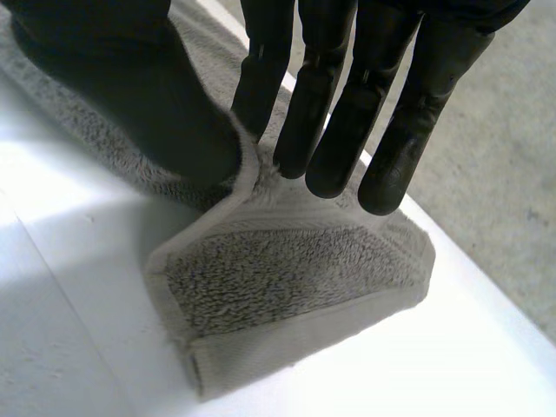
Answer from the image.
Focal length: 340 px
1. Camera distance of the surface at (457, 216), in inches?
About 21.2 inches from the camera.
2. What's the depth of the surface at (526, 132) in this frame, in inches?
I'd say 18.9 inches.
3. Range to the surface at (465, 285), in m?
0.431 metres from the camera.
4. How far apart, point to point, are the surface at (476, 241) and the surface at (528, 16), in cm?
It comes to 32.2 centimetres.
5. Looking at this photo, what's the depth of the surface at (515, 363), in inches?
That's 14.4 inches.
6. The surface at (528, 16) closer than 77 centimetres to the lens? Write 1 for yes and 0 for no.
1
